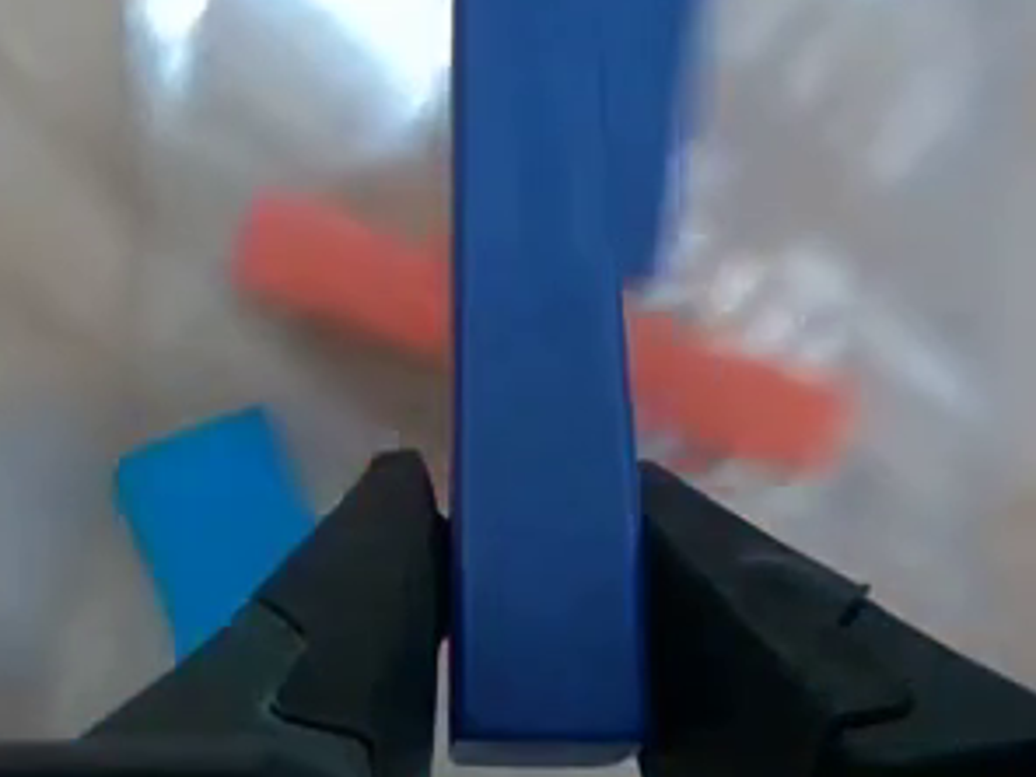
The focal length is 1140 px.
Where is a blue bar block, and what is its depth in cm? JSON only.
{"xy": [551, 642], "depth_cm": 8.5}
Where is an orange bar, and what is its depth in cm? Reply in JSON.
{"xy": [323, 267], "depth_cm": 17.6}
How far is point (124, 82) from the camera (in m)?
0.194
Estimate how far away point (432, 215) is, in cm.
19.6
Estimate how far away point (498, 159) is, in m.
0.103
